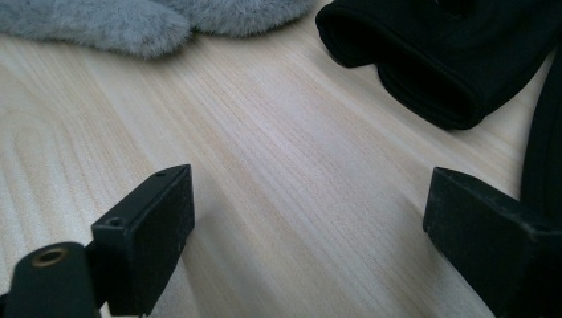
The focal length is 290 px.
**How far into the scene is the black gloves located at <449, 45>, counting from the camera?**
about 12.3 cm

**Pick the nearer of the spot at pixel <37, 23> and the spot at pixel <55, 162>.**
the spot at pixel <55, 162>

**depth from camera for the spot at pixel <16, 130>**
about 12.2 cm

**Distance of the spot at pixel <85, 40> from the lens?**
about 13.5 cm

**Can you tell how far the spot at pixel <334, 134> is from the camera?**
about 12.0 cm

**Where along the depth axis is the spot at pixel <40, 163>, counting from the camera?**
about 11.4 cm

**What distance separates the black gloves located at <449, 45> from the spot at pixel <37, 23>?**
about 18.9 cm

